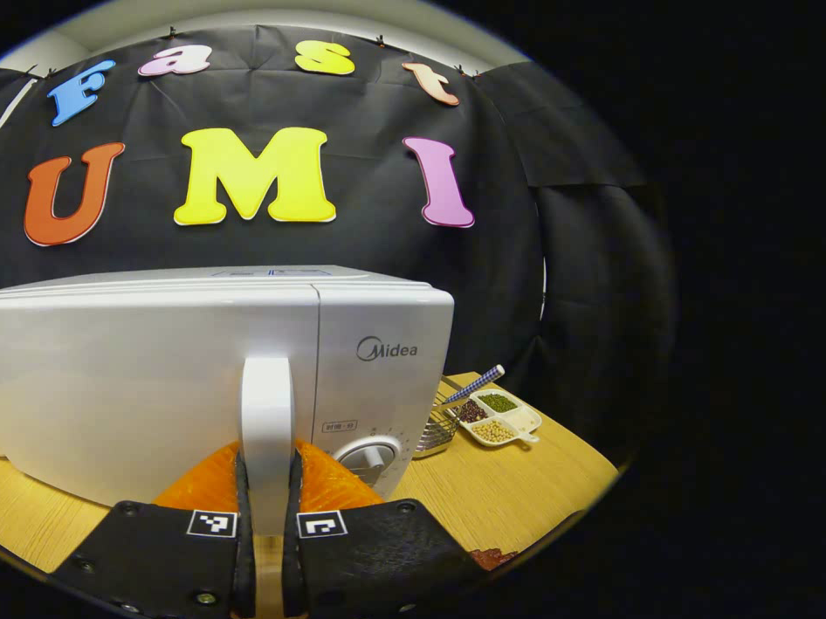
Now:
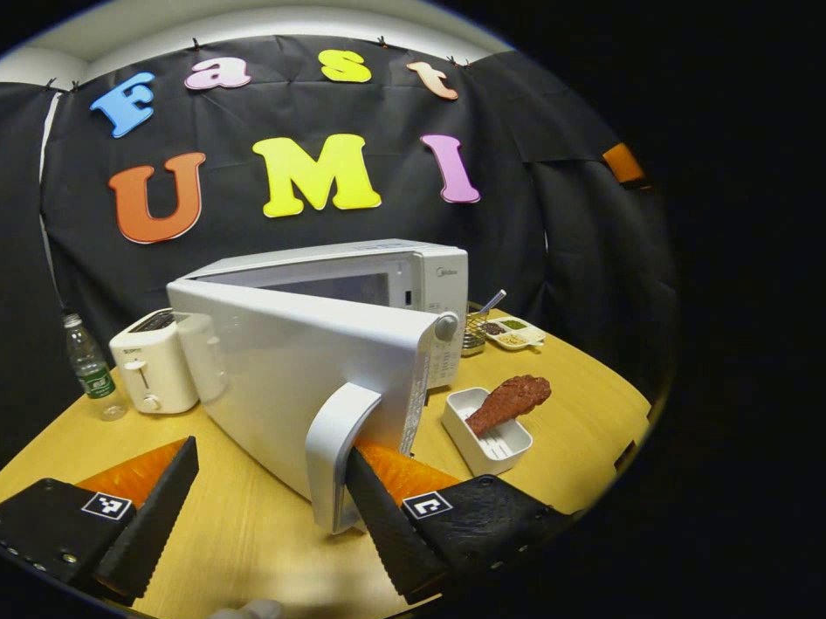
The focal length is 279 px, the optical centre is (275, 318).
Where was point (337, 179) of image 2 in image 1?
[279, 181]
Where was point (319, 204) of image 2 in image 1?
[248, 212]
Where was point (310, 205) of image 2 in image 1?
[236, 213]
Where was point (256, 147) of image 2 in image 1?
[186, 138]
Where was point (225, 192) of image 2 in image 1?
[137, 190]
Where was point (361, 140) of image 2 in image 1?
[322, 135]
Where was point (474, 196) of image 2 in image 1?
[466, 219]
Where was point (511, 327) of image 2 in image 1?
[494, 408]
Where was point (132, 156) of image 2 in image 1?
[59, 146]
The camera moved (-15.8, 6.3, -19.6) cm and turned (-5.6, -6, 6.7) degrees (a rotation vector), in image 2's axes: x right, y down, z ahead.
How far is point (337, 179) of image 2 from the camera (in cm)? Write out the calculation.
In image 1: (279, 181)
Lens distortion: too large to triangulate
Depth by eye ≈ 70.5 cm
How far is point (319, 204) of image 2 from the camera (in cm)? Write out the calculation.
In image 1: (248, 212)
Lens distortion: too large to triangulate
Depth by eye ≈ 72.8 cm
